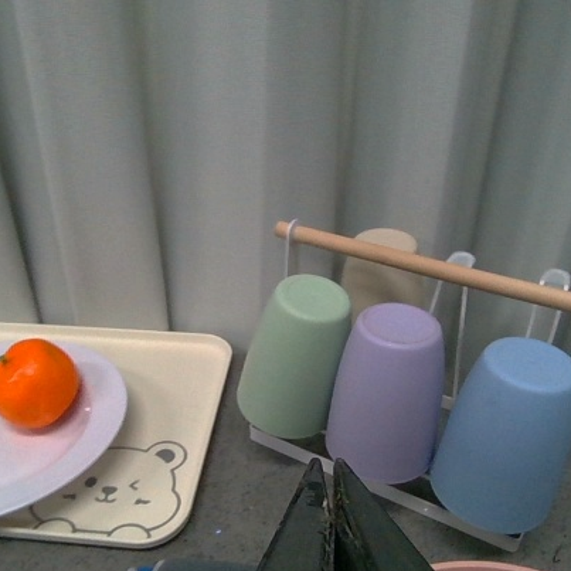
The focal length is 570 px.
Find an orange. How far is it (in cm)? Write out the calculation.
Pixel: (34, 379)
Opposite edges: (2, 415), (64, 353)
Apparent span = sqrt((64 - 2)^2 + (415 - 353)^2) = 88 px
True span: about 7.1 cm
Distance from the camera = focal length * true span / apparent span = 570 * 7.1 / 88 = 46.0 cm
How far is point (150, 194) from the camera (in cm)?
52.8
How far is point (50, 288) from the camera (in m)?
0.61
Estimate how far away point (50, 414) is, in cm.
46.8
